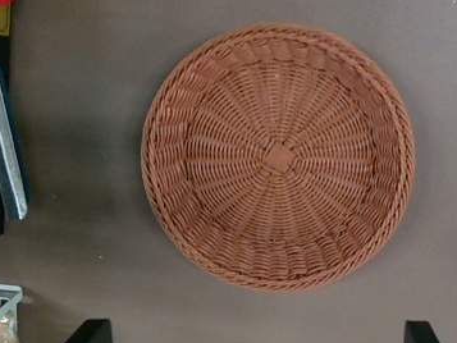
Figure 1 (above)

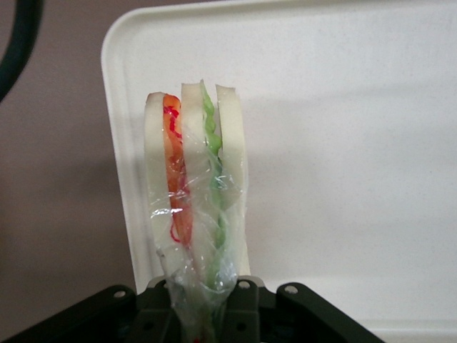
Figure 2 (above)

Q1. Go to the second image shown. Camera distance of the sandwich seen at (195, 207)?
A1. 127 millimeters, roughly.

